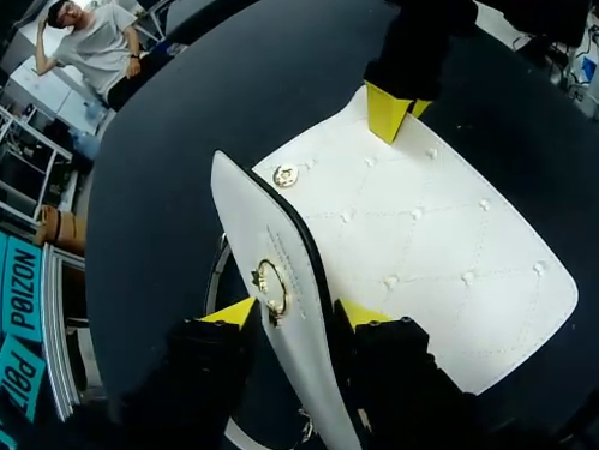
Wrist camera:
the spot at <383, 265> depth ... 14 centimeters
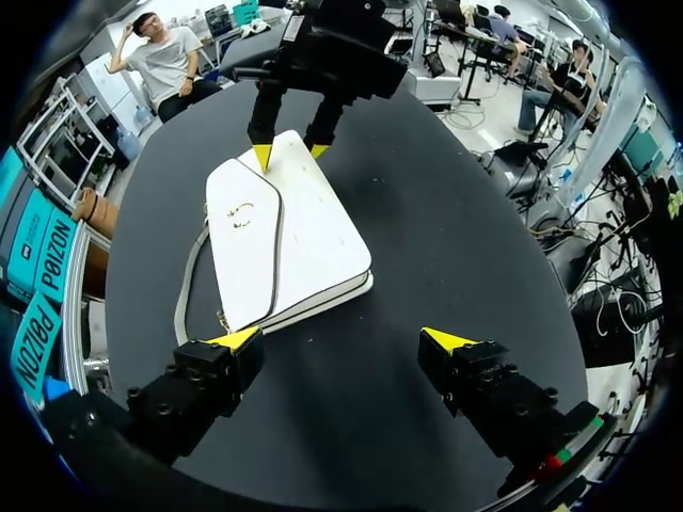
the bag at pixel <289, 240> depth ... 18 centimeters
